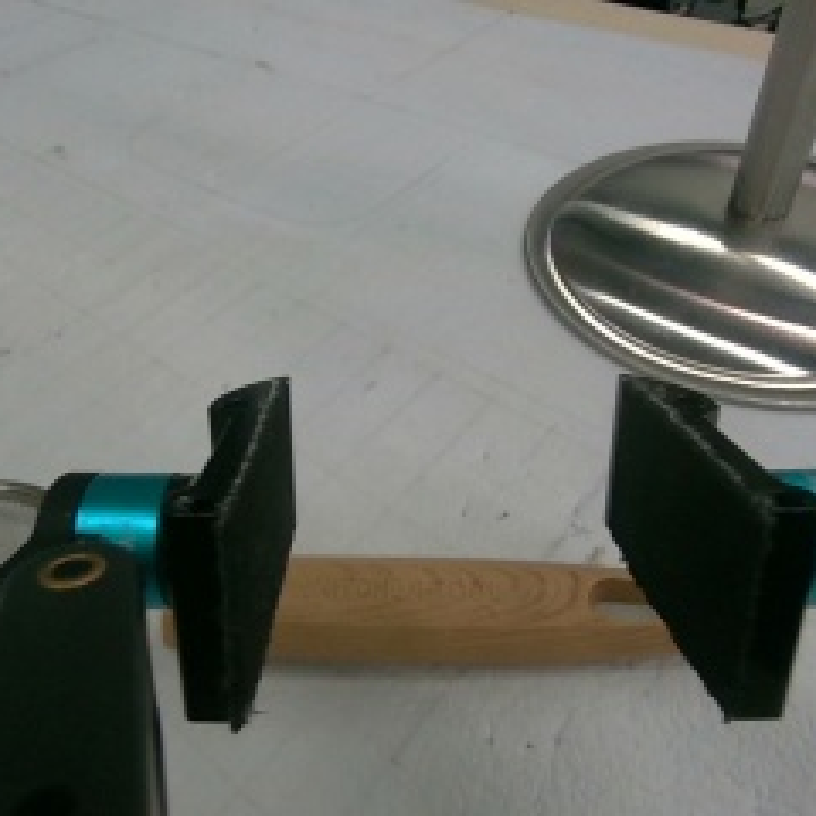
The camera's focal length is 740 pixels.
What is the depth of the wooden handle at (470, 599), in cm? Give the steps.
True size ≈ 2.1 cm
Edge pixels: (470, 562), (470, 664)
Size in pixels = 664 − 562 = 102 px
Depth = focal length × true size / size in pixels = 740 × 2.1 / 102 = 15.2 cm
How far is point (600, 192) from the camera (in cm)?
27.1
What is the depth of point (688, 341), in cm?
21.4
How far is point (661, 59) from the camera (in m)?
0.36
